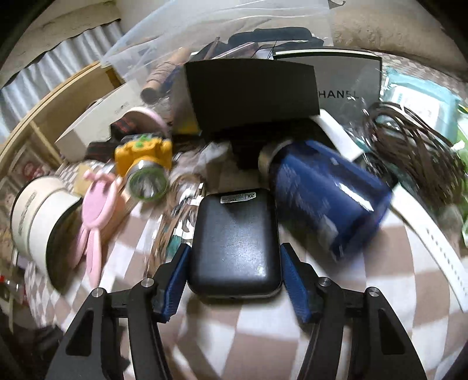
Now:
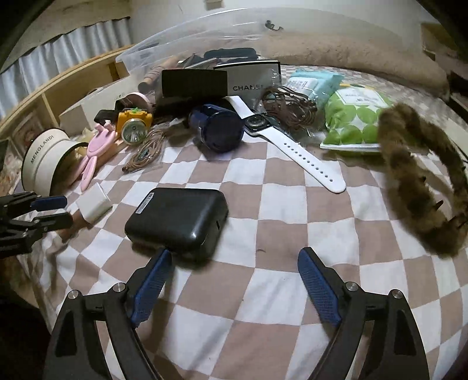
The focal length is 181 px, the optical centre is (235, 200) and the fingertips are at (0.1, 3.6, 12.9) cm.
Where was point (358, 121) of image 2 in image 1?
out of view
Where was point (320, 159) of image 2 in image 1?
[461, 262]
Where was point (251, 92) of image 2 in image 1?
[339, 104]
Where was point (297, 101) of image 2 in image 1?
[440, 151]
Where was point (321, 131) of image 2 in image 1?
[455, 204]
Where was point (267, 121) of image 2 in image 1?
[391, 173]
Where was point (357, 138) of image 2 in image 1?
out of view
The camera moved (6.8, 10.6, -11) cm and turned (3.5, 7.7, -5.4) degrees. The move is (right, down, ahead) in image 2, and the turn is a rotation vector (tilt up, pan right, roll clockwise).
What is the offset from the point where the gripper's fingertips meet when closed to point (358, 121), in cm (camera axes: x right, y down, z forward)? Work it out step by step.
Match in image 1: out of view, so can't triangulate
Estimated depth ≈ 14.9 cm
Right of the camera ≈ 13.4 cm
Down from the camera ≈ -8.6 cm
Offset = (right, down, depth) − fingertips = (13.4, -8.6, 14.9) − (0.1, 3.6, 12.9) = (13.3, -12.2, 2.0) cm
Would closing now pinch that exact spot? no
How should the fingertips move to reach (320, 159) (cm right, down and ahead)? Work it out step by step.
Match in image 1: (461, 262)
Lens distortion: too large to triangulate
Estimated depth ≈ 17.4 cm
Right of the camera ≈ 9.0 cm
Down from the camera ≈ -4.4 cm
Offset = (right, down, depth) − fingertips = (9.0, -4.4, 17.4) − (0.1, 3.6, 12.9) = (8.9, -8.0, 4.5) cm
Would closing now pinch that exact spot? no
